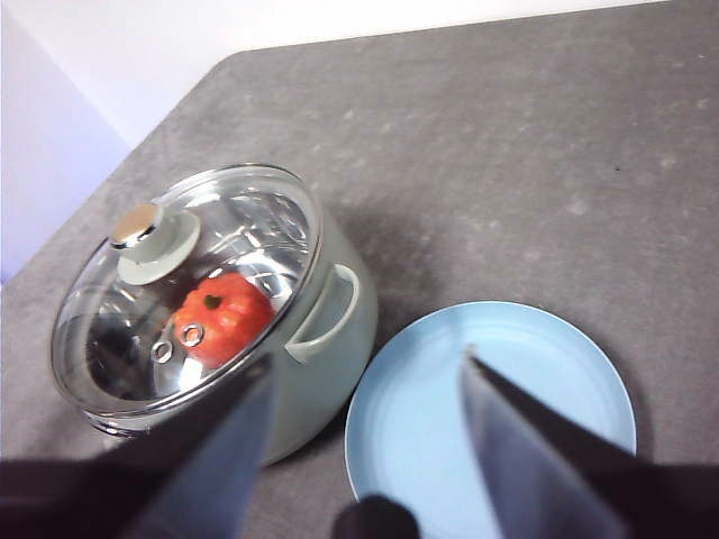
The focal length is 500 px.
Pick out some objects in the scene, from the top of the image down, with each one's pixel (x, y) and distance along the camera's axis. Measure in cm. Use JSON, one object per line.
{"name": "pot with glass lid", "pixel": [226, 268], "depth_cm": 49.0}
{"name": "red pumpkin", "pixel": [226, 312], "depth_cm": 39.9}
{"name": "light blue plate", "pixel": [407, 441], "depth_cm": 38.7}

